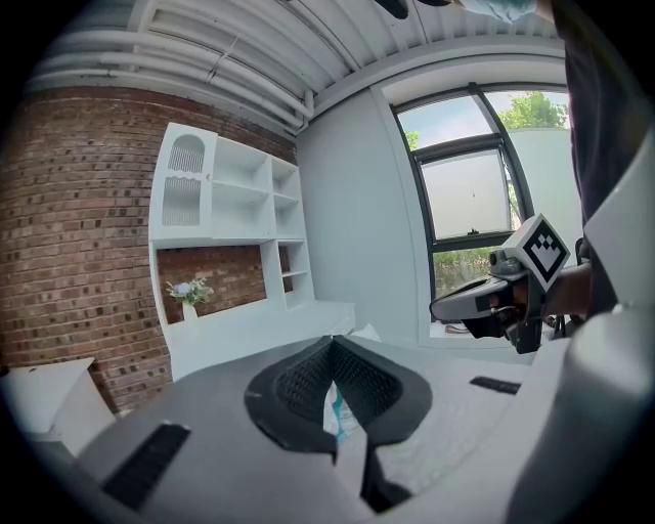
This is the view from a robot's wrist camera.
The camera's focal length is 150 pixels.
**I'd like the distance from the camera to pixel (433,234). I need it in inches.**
47.5 in

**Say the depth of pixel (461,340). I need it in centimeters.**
85.4 cm

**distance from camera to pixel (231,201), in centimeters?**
99.8 cm

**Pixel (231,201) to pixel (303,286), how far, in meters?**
0.887 m

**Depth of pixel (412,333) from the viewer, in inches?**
42.9 in

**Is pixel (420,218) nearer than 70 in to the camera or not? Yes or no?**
Yes

